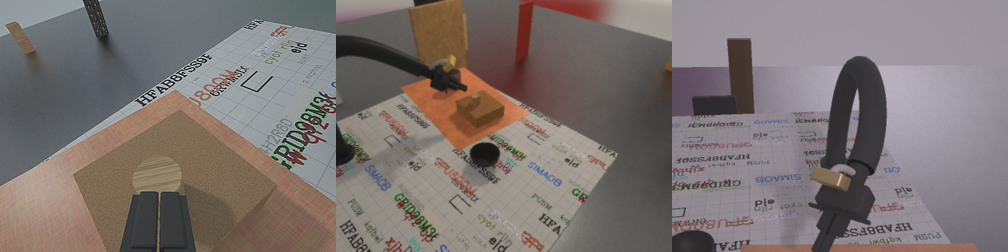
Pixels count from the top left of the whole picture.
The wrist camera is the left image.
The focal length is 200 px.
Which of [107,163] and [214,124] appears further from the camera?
[214,124]

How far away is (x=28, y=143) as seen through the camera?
155.4cm

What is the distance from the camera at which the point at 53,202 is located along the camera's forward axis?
0.827 feet

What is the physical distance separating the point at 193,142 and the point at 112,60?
236.5 cm

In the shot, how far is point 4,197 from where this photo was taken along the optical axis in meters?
0.27

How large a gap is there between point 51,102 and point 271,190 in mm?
2140

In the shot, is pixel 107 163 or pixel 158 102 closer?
pixel 107 163

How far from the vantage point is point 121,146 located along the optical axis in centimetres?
23.5

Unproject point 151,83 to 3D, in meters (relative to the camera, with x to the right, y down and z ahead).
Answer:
(-0.164, -0.423, 1.933)

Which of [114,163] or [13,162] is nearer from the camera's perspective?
[114,163]

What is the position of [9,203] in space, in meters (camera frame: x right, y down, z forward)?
(-0.210, 0.103, 0.258)

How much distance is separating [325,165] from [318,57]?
277 millimetres

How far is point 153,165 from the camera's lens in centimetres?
16.6

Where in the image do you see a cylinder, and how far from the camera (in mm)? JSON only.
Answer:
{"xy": [158, 177], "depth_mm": 158}

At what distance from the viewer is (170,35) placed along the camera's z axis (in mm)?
2645

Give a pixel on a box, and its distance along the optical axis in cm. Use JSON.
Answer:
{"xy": [206, 181], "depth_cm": 19.3}

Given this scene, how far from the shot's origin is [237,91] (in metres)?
0.36

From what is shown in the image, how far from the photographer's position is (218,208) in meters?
0.17

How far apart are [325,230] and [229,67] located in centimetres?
31.7
